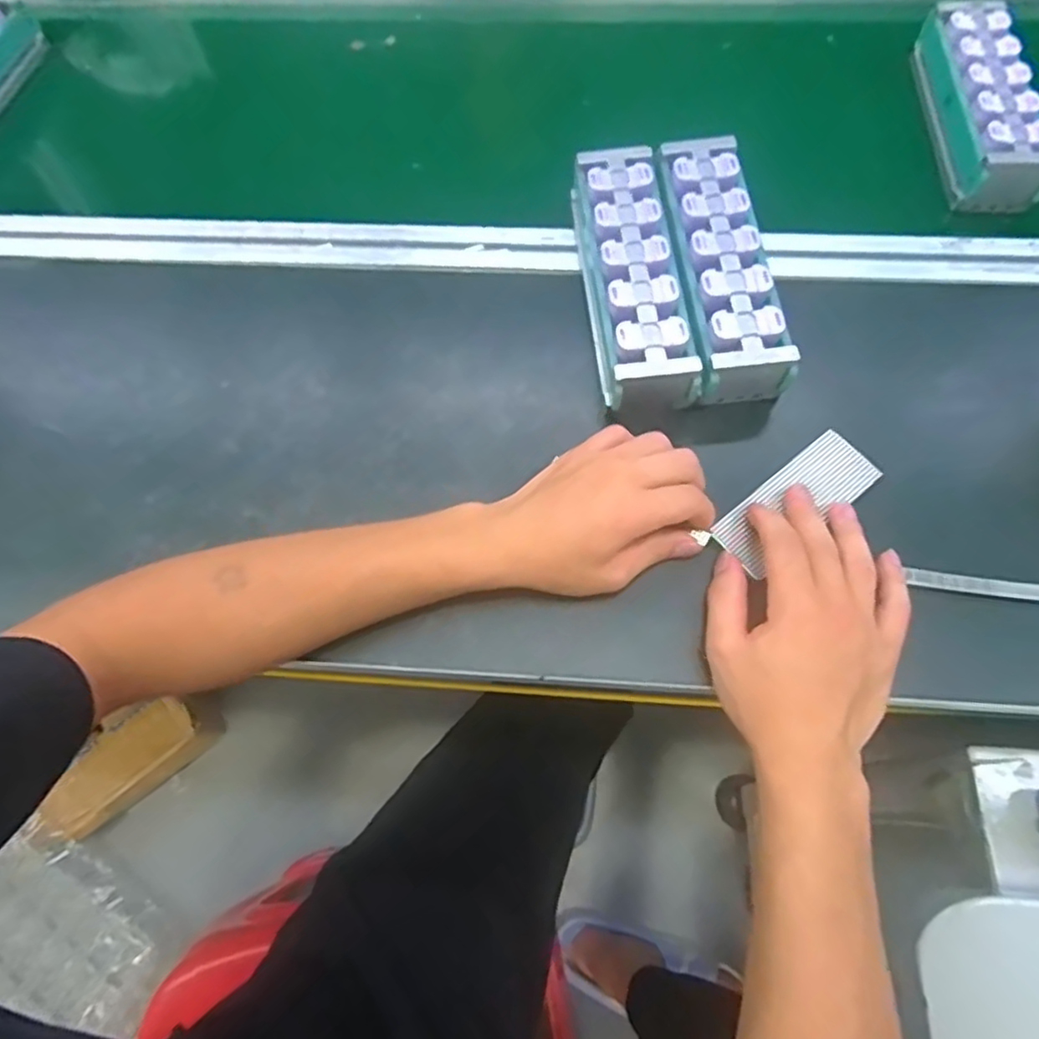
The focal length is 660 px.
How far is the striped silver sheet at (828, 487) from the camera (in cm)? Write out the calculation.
Endpoints: (733, 556), (859, 451)
Actual size ~ 10.0 cm
Size in the image = sqrt((859 - 733)**2 + (556 - 451)**2) = 164 px
Depth = focal length * actual size / size in the image = 660 * 10.0 / 164 = 40.2 cm
